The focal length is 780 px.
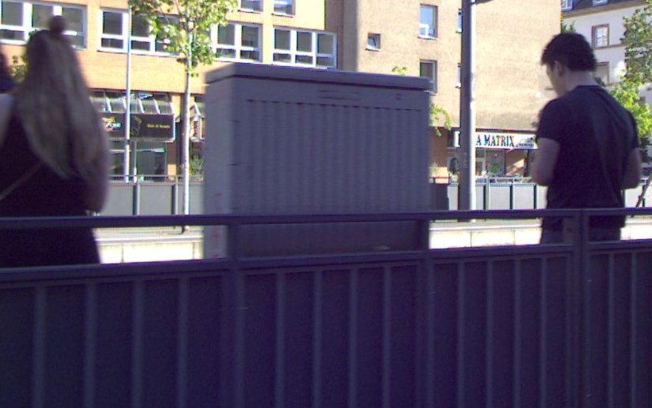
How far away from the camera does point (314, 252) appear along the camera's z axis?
2.61m

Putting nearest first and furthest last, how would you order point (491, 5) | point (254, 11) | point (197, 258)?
point (197, 258)
point (254, 11)
point (491, 5)

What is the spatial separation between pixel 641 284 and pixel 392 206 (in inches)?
49.4

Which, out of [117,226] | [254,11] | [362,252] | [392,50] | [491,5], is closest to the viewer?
[117,226]

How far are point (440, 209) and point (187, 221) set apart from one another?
89cm

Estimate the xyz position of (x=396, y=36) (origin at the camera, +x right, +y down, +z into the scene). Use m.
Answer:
(3.57, -8.06, 38.61)

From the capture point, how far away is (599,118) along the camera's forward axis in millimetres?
3095

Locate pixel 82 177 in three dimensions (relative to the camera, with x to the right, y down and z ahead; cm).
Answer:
(-84, -9, 278)

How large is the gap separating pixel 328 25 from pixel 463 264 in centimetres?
3600

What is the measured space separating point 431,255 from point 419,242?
7 centimetres

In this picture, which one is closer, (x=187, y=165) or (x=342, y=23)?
(x=187, y=165)

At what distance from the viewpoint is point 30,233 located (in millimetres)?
2323

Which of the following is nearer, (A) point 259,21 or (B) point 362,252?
(B) point 362,252

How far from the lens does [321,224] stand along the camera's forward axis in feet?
8.59

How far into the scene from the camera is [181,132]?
8.62ft

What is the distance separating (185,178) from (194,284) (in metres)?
7.20

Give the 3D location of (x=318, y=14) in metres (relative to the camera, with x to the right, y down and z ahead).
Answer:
(-0.30, -8.75, 37.40)

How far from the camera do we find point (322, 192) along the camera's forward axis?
2.61 m

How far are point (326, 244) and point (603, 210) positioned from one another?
3.96 ft

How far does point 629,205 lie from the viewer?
3200 mm

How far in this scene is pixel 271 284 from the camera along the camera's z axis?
9407 mm

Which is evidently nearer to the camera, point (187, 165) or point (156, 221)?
point (156, 221)

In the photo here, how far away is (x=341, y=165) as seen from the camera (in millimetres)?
2648
